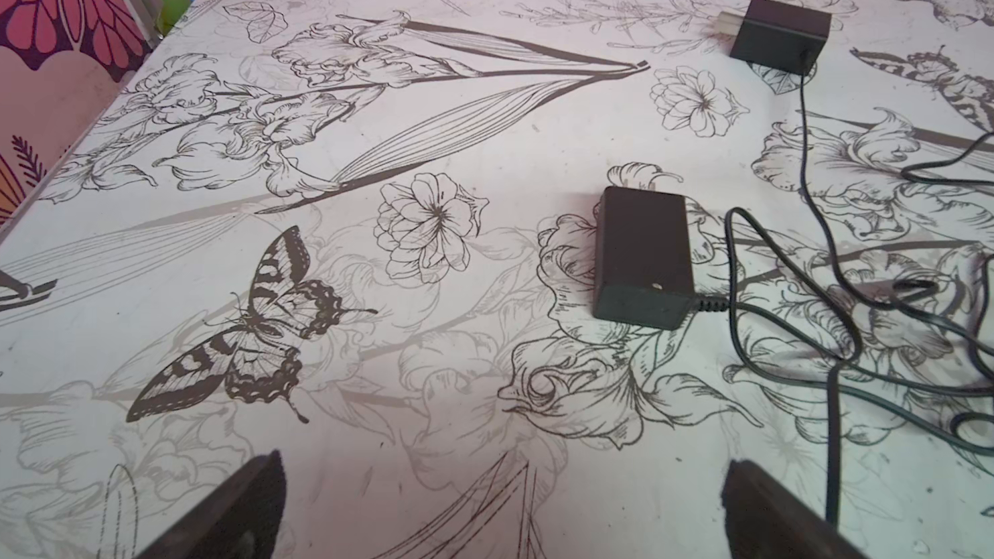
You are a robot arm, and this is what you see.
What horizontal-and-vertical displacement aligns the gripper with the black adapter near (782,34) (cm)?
17.8 centimeters to the right, 6.3 centimeters up
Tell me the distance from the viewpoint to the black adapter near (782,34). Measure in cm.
Roughly 27.7 centimeters
